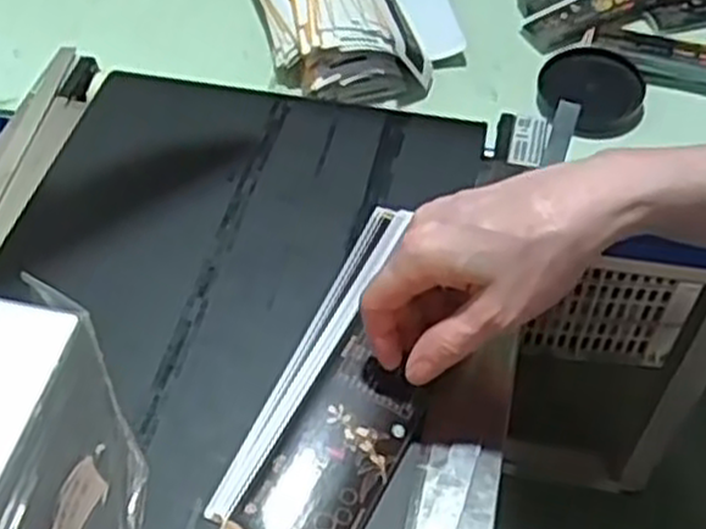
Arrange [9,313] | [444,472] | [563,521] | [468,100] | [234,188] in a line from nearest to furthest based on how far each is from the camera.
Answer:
[9,313], [444,472], [234,188], [468,100], [563,521]

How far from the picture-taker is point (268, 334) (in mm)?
543

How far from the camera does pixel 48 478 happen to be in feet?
0.72

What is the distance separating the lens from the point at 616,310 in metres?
1.22

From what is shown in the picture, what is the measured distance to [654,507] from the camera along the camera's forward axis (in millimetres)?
1152

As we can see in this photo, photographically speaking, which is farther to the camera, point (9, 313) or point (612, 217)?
point (612, 217)

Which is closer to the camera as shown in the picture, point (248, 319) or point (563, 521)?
point (248, 319)

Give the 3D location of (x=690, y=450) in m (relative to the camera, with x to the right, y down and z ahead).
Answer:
(0.443, 0.244, 1.184)

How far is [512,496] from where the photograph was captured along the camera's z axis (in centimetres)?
115.3

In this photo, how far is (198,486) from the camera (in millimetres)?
472

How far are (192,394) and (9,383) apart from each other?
0.30m

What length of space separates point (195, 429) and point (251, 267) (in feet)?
0.39

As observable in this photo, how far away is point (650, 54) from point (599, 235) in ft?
1.48

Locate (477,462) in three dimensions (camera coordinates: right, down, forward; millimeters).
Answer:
(67, 107, 480)

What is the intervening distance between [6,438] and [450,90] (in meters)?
0.64

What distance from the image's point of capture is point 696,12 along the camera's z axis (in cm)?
85.5

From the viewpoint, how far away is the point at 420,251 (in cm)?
43.4

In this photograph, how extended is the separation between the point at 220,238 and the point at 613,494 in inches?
31.07

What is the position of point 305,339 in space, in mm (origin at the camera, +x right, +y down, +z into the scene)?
(-29, 46, 537)

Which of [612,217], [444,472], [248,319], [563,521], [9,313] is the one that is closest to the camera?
[9,313]

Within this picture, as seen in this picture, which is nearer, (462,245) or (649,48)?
(462,245)

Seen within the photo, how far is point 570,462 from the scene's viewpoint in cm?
117.0

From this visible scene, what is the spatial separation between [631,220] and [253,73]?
0.49 meters
